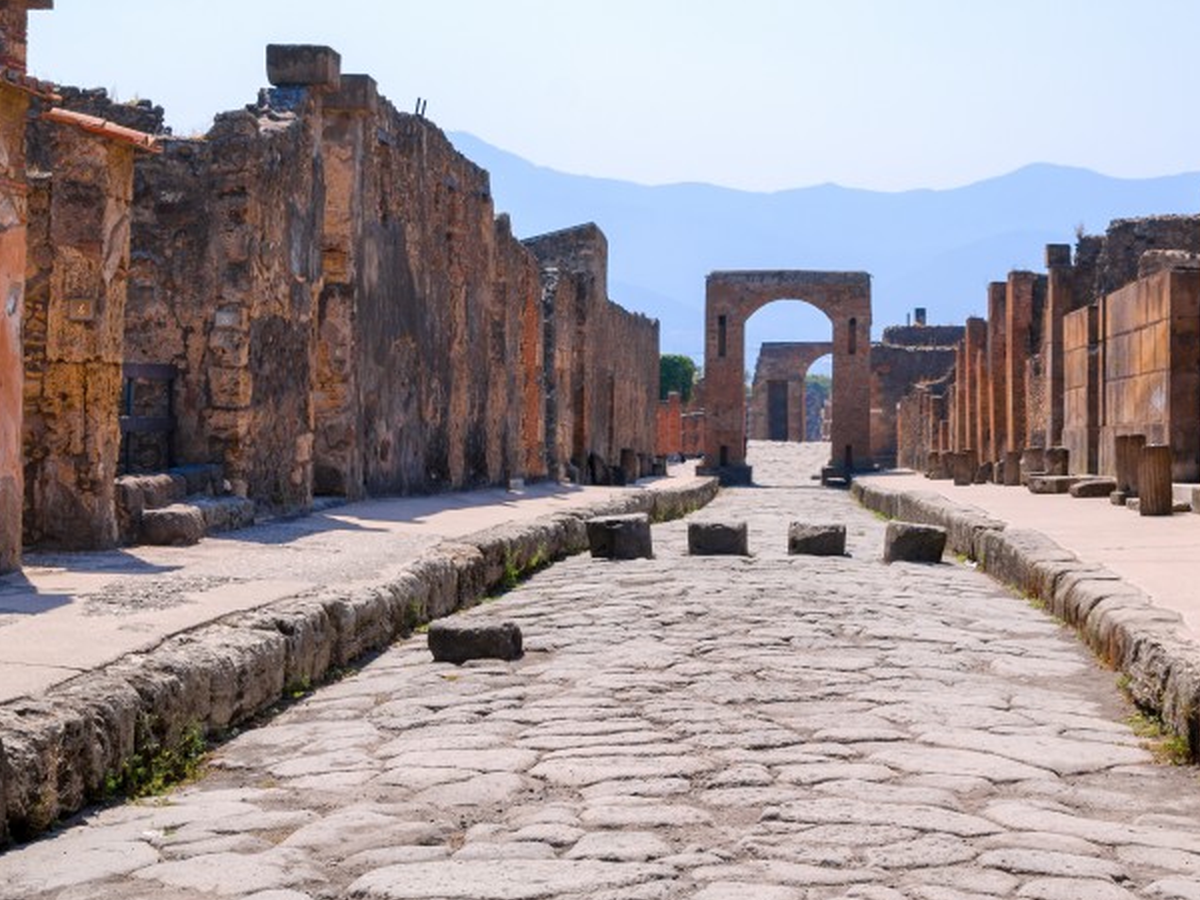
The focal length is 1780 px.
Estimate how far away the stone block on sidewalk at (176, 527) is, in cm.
957.0
